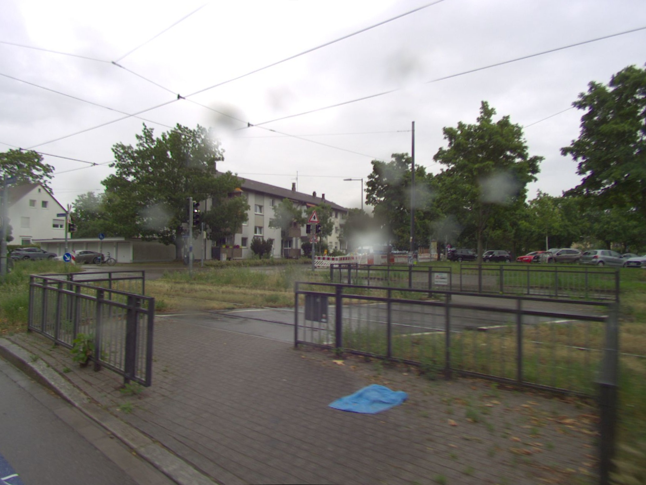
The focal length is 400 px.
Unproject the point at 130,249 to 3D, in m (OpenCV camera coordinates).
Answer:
(-19.65, 0.71, 39.93)

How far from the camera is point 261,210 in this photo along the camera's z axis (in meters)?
53.7

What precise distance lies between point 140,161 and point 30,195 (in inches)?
1256

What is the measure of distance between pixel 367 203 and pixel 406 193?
3.95 meters

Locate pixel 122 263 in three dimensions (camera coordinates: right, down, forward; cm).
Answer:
(-2099, 210, 4081)

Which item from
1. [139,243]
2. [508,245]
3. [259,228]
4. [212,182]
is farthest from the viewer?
[508,245]

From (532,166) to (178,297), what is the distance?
21620 millimetres

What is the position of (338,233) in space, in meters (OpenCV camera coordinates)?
(2.68, -1.65, 74.70)

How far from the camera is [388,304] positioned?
430 inches

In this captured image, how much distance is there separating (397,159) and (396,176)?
8.59 ft

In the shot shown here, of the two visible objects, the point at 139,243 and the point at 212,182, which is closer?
the point at 212,182

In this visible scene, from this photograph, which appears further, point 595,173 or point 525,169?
point 525,169

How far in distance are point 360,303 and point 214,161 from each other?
1114 inches

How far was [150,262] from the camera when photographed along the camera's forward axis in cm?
4187

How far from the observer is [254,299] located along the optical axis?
11231mm

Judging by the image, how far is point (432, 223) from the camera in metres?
38.7

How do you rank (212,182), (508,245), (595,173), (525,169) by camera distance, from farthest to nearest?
1. (508,245)
2. (212,182)
3. (525,169)
4. (595,173)

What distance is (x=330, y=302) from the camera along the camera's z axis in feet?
35.1

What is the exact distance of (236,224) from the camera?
1469 inches

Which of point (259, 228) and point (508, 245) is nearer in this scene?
point (259, 228)

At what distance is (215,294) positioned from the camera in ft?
41.6

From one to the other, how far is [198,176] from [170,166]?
12.3 ft

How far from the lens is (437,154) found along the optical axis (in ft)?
84.7
